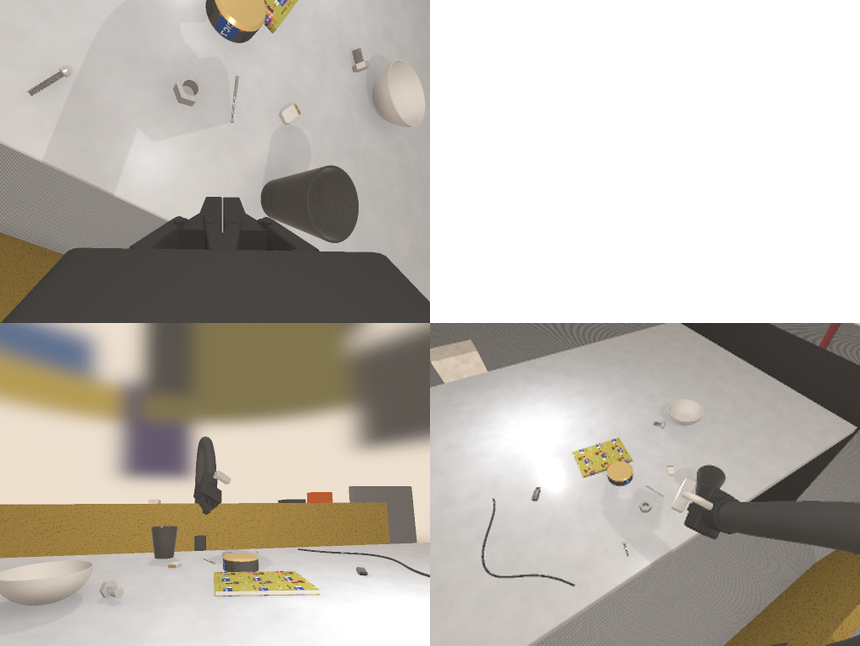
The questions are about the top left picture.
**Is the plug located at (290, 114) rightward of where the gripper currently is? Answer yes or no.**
Yes

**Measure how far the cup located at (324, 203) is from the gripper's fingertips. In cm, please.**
About 20.9 cm straight-line.

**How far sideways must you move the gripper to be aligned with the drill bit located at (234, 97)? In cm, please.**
1.7 cm to the right, roughly.

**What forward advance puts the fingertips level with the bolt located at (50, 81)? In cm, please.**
Around 10.9 cm forward.

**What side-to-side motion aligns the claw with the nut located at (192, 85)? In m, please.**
Looks like 0.039 m to the left.

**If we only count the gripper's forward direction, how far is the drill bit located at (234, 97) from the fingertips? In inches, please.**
8.1 in.

